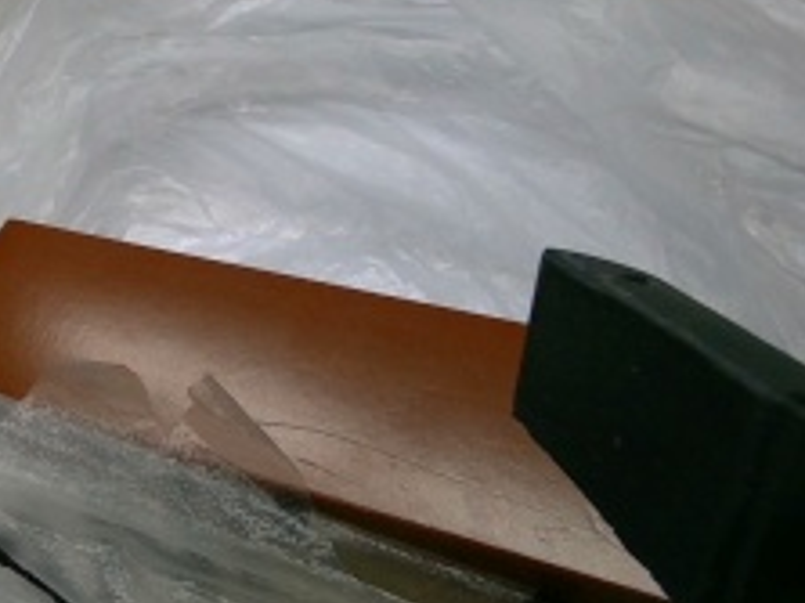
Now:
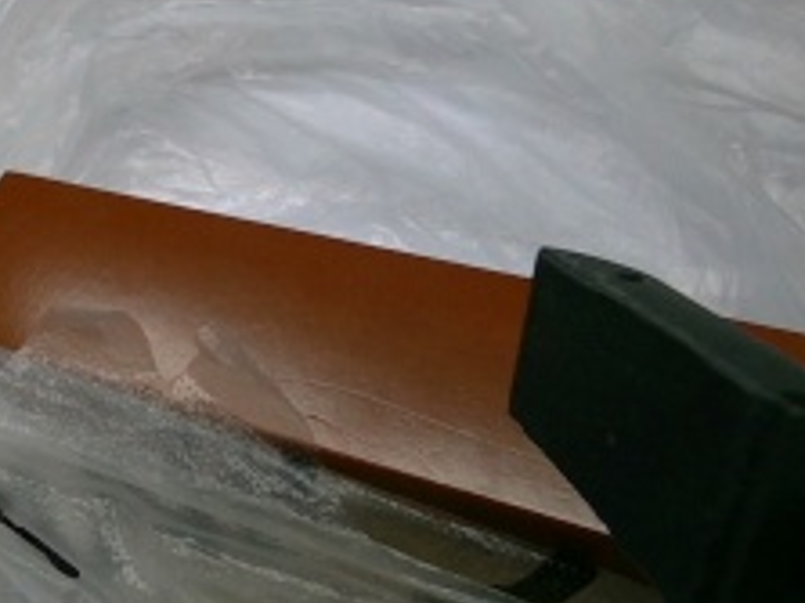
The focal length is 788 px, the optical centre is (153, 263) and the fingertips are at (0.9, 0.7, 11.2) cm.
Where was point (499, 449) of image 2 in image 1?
[484, 492]
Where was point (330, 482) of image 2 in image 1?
[322, 525]
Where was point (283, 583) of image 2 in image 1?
out of view
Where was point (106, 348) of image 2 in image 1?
[106, 397]
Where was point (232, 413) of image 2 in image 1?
[227, 460]
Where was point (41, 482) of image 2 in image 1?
[47, 528]
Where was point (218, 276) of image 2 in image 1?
[213, 323]
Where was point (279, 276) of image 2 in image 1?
[273, 321]
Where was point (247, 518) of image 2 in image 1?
[244, 562]
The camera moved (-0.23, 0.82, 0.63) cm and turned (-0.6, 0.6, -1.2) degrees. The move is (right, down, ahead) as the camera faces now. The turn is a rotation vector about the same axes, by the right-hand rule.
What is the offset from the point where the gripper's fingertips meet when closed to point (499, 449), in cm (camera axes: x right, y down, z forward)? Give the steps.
Match in image 1: (484, 492)
Lens distortion: small
With the camera's turn undone = (484, 492) rotated by (0.6, -0.6, 1.2) degrees = (469, 489)
Shift in y = 489 - 449 = 40 px
Pixels from centre = 489 - 263 = 226 px
Depth = (focal length · move down - pixels from centre · move ahead) / shift = (788 · 0.82 - 226 · 0.63) / 40 = (646.16 - 142.38) / 40 = 503.78 / 40 = 12.6 cm
Right of the camera = (x - centre x) · depth / focal length = (499 - 153) · 12.6 / 788 = 5.5 cm
Down from the camera = (y - centre y) · depth / focal length = (449 - 263) · 12.6 / 788 = 3.0 cm
From the fingertips = (right, down, depth) - fingertips = (5.5, 3.0, 12.6) - (0.9, 0.7, 11.2) = (4.6, 2.3, 1.4) cm
Between the fingers? no
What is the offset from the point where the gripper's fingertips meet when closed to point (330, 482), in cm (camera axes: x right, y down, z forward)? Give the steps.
Match in image 1: (322, 525)
Lens distortion: small
With the camera's turn undone = (322, 525) rotated by (0.6, -0.6, 1.2) degrees = (307, 519)
Shift in y = 519 - 482 = 37 px
Pixels from centre = 519 - 263 = 256 px
Depth = (focal length · move down - pixels from centre · move ahead) / shift = (788 · 0.82 - 256 · 0.63) / 37 = (646.16 - 161.28) / 37 = 484.88 / 37 = 13.1 cm
Right of the camera = (x - centre x) · depth / focal length = (330 - 153) · 13.1 / 788 = 2.9 cm
Down from the camera = (y - centre y) · depth / focal length = (482 - 263) · 13.1 / 788 = 3.6 cm
From the fingertips = (right, down, depth) - fingertips = (2.9, 3.6, 13.1) - (0.9, 0.7, 11.2) = (2.0, 2.9, 1.9) cm
Between the fingers? no
